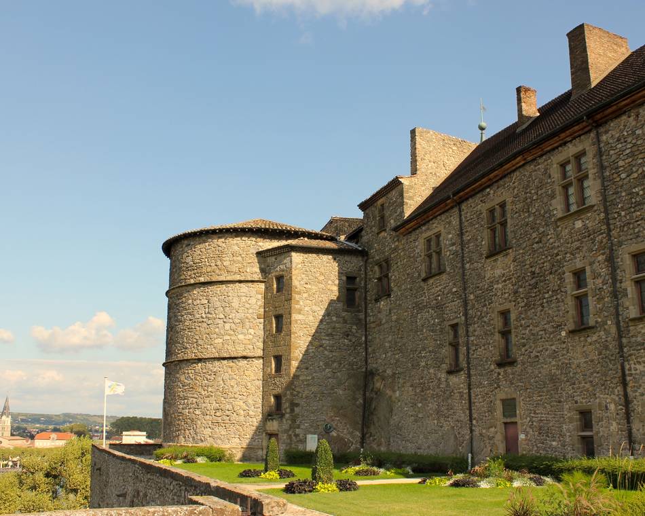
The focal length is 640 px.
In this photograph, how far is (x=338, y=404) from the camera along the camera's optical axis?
91.7 feet

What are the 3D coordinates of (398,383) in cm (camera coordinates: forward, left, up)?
(2561, -304, -499)

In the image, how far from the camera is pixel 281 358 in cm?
2834

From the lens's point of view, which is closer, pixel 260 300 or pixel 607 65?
pixel 607 65

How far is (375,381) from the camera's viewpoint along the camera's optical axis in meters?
27.5

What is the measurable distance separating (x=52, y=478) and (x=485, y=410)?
4580cm

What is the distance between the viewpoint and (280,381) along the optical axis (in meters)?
27.9

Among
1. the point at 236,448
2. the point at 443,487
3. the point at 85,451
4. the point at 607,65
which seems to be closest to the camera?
the point at 443,487

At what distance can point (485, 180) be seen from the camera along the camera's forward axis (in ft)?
69.7

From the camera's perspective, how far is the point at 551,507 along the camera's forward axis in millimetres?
9938

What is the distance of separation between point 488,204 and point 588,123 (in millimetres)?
4990

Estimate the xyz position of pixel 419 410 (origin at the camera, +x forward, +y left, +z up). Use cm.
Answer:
(2380, -361, -564)

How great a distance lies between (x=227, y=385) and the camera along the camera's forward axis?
94.0ft

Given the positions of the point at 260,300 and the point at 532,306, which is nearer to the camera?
the point at 532,306

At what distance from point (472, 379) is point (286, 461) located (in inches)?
367

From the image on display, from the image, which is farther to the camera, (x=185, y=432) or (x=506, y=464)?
(x=185, y=432)

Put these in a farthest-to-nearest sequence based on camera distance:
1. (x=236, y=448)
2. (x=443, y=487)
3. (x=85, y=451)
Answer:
(x=85, y=451)
(x=236, y=448)
(x=443, y=487)

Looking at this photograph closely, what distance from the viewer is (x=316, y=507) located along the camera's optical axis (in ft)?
41.1

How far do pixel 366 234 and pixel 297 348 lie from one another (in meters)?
6.37

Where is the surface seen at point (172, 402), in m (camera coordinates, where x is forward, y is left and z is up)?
(30.06, 7.00, -6.78)

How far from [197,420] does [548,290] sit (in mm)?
17304

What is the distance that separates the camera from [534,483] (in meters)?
15.1

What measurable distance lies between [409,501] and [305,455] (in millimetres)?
12807
